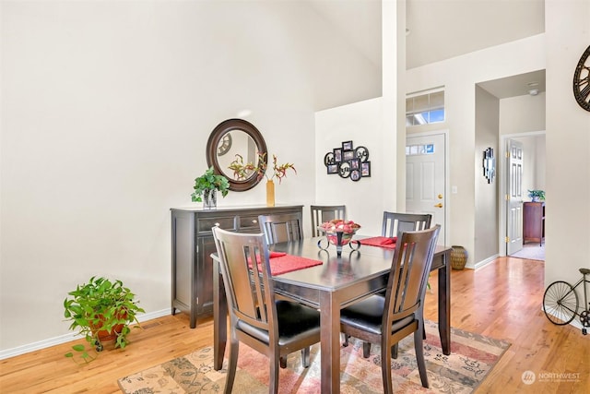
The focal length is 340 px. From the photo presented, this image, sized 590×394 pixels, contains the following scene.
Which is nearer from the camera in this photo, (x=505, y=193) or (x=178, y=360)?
(x=178, y=360)

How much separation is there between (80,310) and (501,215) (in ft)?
19.3

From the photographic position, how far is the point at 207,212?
2.92 metres

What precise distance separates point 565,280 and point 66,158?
4.26m

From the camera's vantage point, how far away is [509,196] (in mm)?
5570

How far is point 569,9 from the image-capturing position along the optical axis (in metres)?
2.85

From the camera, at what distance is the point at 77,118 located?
266 cm

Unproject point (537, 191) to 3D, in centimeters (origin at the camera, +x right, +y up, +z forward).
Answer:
(485, 11, 670)

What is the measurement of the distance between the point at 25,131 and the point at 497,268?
5649mm

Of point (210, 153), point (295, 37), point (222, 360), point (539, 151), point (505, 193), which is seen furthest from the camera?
point (539, 151)

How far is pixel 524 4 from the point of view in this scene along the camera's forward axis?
3834 millimetres

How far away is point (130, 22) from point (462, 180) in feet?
14.7

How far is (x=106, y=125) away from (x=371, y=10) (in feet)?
12.3

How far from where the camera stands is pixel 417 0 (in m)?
4.21

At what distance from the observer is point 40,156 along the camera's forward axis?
2486 millimetres

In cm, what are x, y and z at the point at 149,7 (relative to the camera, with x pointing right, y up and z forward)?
(-132, 171, 304)

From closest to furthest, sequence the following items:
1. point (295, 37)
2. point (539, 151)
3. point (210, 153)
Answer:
point (210, 153) → point (295, 37) → point (539, 151)

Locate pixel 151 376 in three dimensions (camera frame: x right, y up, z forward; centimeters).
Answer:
(-90, -112, 211)

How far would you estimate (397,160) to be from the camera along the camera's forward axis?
11.9 ft

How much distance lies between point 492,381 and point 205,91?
3.36 m

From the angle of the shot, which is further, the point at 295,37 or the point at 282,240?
the point at 295,37

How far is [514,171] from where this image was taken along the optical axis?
576 cm

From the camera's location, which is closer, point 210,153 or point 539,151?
point 210,153
